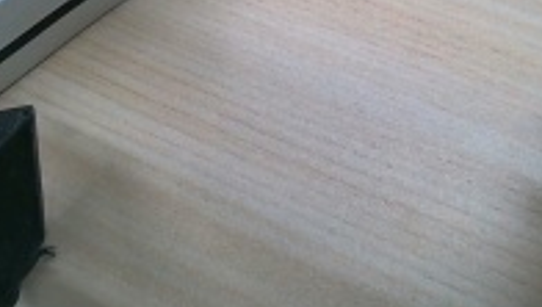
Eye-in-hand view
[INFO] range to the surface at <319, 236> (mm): 121
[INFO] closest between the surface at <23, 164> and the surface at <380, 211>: surface at <23, 164>
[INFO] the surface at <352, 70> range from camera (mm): 132
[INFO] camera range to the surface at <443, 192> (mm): 123
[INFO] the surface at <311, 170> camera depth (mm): 126
